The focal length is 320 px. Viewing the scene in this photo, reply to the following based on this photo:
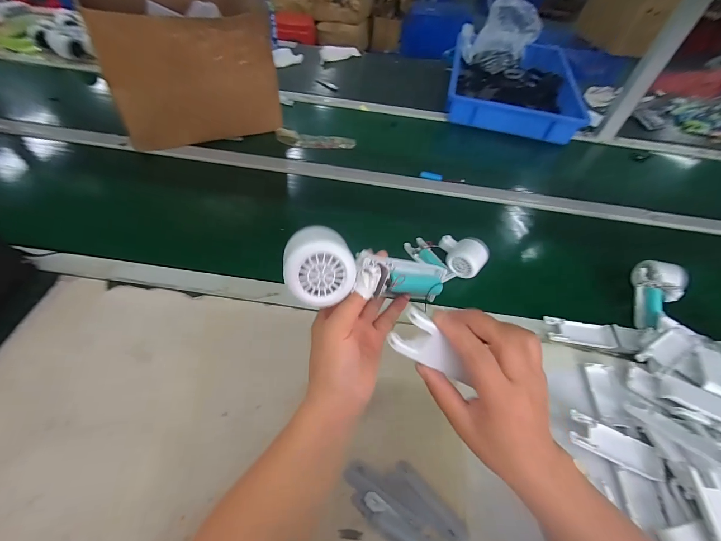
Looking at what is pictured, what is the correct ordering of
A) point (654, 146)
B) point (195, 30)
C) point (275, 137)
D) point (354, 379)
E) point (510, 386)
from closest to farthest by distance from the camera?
1. point (510, 386)
2. point (354, 379)
3. point (195, 30)
4. point (275, 137)
5. point (654, 146)

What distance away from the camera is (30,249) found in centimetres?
49.6

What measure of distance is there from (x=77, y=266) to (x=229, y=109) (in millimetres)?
450

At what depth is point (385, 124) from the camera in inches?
38.17

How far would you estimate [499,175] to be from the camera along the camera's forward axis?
104.1 cm

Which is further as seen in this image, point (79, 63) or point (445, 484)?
point (79, 63)

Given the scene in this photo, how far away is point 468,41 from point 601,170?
0.63m

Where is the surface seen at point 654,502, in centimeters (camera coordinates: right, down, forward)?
(34.4, 27.2, 37.8)

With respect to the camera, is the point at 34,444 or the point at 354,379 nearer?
the point at 354,379

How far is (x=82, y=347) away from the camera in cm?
44.6

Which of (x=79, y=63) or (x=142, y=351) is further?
(x=79, y=63)

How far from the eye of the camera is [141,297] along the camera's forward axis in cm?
49.6

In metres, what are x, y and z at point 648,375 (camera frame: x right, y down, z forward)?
(0.414, 0.152, 0.463)

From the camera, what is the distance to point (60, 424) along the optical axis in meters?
0.38

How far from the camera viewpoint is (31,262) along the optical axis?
0.49 metres

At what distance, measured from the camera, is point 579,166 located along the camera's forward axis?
3.255 ft

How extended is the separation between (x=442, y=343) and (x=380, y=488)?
9.18 inches

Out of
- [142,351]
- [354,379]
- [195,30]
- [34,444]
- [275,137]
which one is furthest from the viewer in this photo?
[275,137]

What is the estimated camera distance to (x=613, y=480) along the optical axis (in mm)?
390

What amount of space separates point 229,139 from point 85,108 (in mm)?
741

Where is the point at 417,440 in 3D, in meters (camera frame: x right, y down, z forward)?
(0.070, 0.211, 0.400)

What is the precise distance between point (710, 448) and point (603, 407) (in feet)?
0.34

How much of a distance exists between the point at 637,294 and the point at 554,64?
0.92 meters
